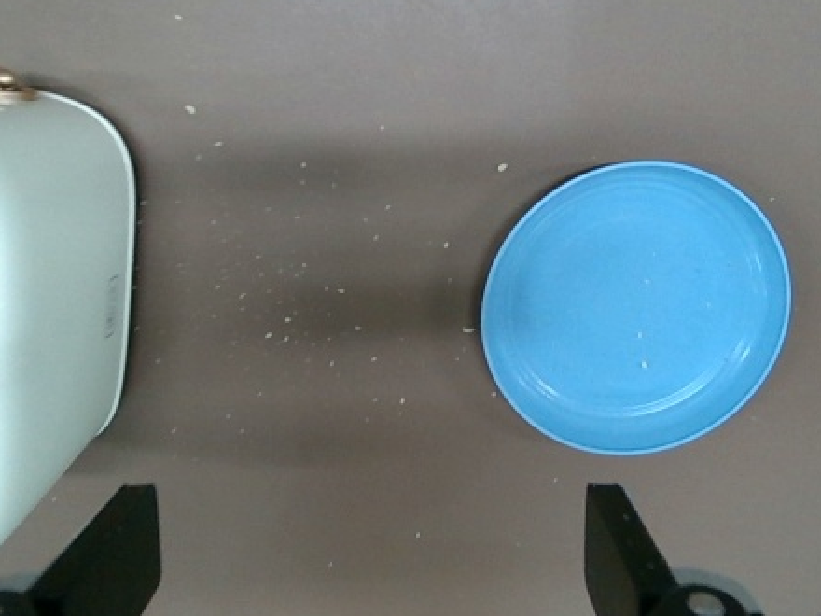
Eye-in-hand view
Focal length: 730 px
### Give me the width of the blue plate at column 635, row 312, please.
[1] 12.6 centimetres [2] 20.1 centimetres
[2]

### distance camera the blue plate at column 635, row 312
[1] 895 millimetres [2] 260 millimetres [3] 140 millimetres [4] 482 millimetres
[4]

